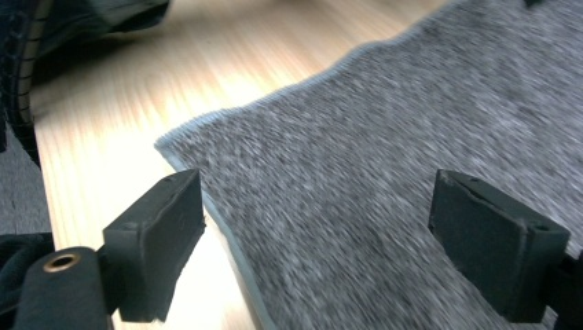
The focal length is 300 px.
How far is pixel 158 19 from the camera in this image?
20.5 centimetres

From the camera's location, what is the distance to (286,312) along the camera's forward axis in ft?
0.392

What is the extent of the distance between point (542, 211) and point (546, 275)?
86 mm

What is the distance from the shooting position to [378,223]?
133 mm

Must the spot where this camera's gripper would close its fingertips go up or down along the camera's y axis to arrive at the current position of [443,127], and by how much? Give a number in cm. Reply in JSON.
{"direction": "up", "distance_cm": 2.6}

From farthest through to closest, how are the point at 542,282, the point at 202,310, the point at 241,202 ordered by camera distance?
1. the point at 241,202
2. the point at 202,310
3. the point at 542,282

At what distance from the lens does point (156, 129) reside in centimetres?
16.9

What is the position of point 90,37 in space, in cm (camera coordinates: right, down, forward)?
(-13.5, -8.5, 19.9)

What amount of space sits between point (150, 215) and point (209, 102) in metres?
0.118

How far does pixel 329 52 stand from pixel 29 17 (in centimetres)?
15.7

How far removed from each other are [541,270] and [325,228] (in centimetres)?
8.1

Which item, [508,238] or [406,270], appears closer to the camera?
[508,238]

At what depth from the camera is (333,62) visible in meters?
0.179

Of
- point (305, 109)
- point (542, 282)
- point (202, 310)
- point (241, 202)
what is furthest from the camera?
point (305, 109)

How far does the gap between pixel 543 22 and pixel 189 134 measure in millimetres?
219

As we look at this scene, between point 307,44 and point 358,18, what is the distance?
40mm

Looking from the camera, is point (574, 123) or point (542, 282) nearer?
point (542, 282)

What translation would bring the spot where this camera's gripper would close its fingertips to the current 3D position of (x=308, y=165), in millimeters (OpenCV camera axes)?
(0, -6, 37)

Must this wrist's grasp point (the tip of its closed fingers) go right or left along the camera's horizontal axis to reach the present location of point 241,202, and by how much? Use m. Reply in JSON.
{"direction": "left", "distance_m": 0.033}

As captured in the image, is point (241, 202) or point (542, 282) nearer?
point (542, 282)

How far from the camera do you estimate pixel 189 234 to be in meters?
0.085

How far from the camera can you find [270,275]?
0.415 feet

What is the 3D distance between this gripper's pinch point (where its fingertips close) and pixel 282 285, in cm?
4.7

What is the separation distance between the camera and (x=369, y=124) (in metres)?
0.157

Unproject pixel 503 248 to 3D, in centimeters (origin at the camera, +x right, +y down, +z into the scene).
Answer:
(4.8, 1.9, 6.7)

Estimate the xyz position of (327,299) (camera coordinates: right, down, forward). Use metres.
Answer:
(0.015, 0.054, 0.121)

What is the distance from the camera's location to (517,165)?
5.48 inches
